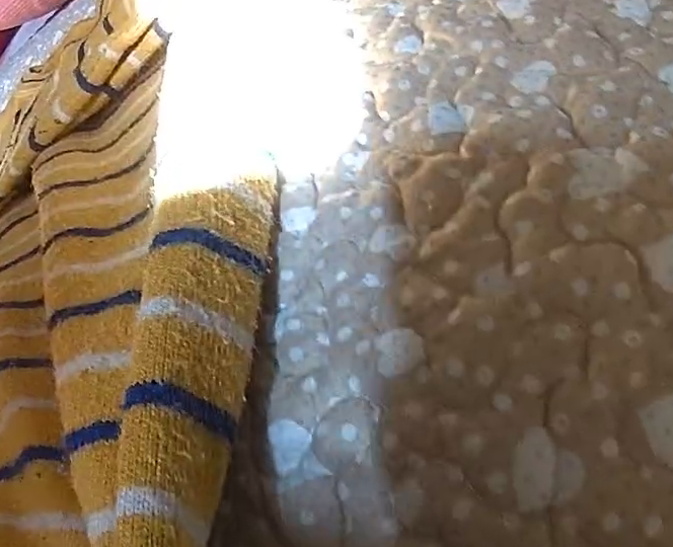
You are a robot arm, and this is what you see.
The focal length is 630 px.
**Estimate the true distance between the bed located at x=658, y=267 and the point at x=655, y=392. (in inches) Leave out the unit.**
0.9

**What's the range from the camera to the bed located at x=658, y=267, in inches? Leave out the unit.**
4.2

**What depth does the camera see the point at x=655, y=392 at, in inches? Leave out the unit.**
3.8

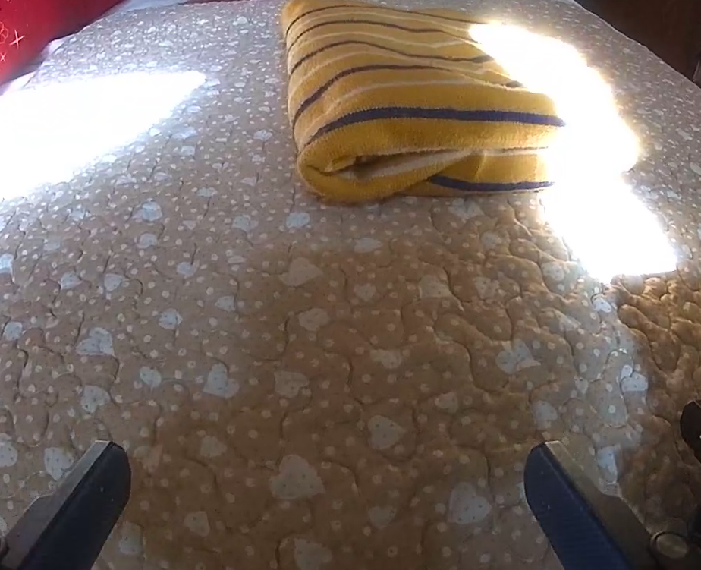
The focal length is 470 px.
**Estimate the true distance between the point at x=199, y=446 and the point at x=608, y=390. (in inches) Leave out the unit.**
6.3

**What's the range from the camera to the point at x=235, y=407, in inches? Leave out the unit.**
6.3

**What depth does the camera see the point at x=661, y=347 at, in inches? Leave out the unit.**
7.2

